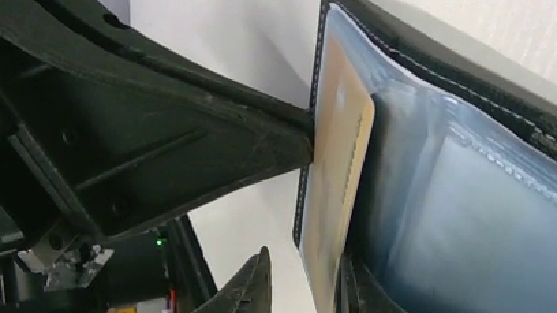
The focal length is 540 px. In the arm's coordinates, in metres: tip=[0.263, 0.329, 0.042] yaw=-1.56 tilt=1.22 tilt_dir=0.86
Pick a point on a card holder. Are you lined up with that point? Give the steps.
Card holder: at (504, 233)
Going straight down, the gripper lands at: (391, 252)
Gap right in the image ≈ 0.055 m
Gap up in the image ≈ 0.020 m
Image right, in the arm's axes = (cos(yaw), sin(yaw)) = (cos(-1.56), sin(-1.56)) = (0.011, -1.000)
Image up, in the arm's axes = (-sin(yaw), cos(yaw)) = (1.000, 0.011)
Move = gap right * image right + gap up * image up = 0.055 * (0.011, -1.000) + 0.020 * (1.000, 0.011) = (0.021, -0.055) m
New position = tip + move = (0.263, 0.329) + (0.021, -0.055) = (0.284, 0.274) m
Length of the move = sqrt(0.021^2 + (-0.055)^2) = 0.059 m
Lined up (within 0.02 m)? 0.059 >= 0.02, so no
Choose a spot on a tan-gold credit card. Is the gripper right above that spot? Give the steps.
Tan-gold credit card: at (346, 107)
Going straight down, the gripper lands at: (391, 252)
Gap right in the image ≈ 0.002 m
Gap up in the image ≈ 0.043 m
Image right, in the arm's axes = (cos(yaw), sin(yaw)) = (cos(-1.56), sin(-1.56)) = (0.011, -1.000)
Image up, in the arm's axes = (-sin(yaw), cos(yaw)) = (1.000, 0.011)
Move = gap right * image right + gap up * image up = 0.002 * (0.011, -1.000) + 0.043 * (1.000, 0.011) = (0.043, -0.002) m
New position = tip + move = (0.263, 0.329) + (0.043, -0.002) = (0.306, 0.327) m
Length of the move = sqrt(0.043^2 + (-0.002)^2) = 0.043 m
Lined up (within 0.02 m)? 0.043 >= 0.02, so no
